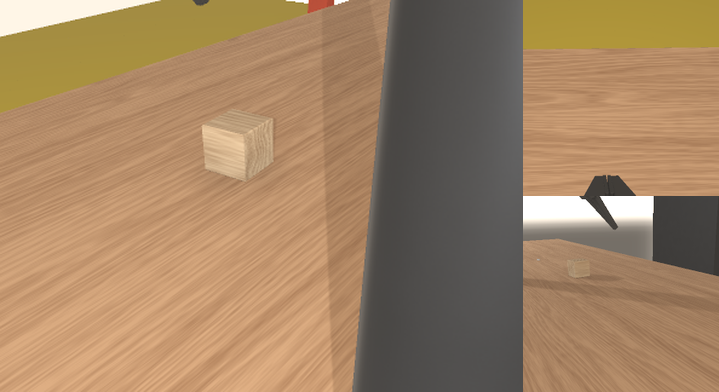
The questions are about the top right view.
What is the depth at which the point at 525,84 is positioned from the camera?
0.356 meters

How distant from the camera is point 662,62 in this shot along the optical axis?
0.390m

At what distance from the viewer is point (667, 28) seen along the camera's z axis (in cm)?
177.5

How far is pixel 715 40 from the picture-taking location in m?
1.743
